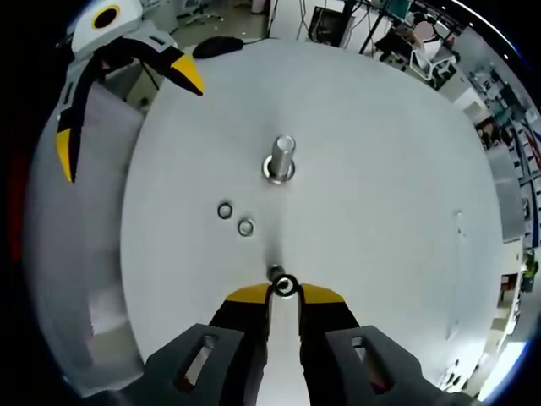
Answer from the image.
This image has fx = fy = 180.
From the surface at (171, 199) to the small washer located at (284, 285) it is 16.3 cm.
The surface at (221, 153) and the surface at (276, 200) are 9.1 cm apart.
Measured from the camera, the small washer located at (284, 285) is 12.9 cm away.
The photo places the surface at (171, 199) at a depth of 19.0 cm.
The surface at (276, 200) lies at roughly 20.1 cm from the camera.
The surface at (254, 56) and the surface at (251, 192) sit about 29.6 cm from each other.
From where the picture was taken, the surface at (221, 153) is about 20.9 cm away.
